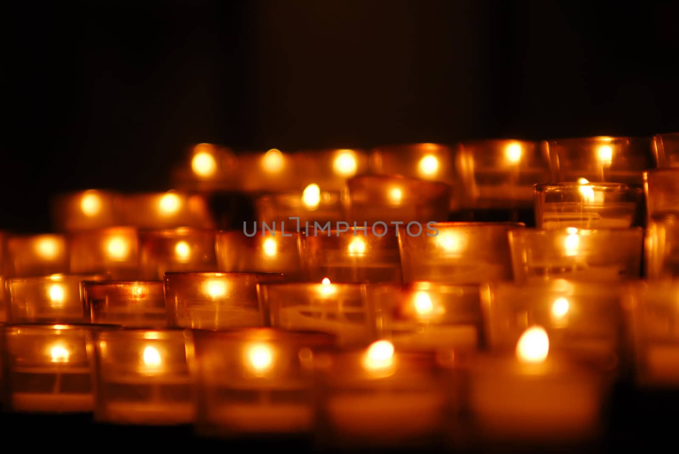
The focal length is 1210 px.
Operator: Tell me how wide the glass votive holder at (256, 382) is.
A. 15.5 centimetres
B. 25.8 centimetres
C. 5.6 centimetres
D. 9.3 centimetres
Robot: C.
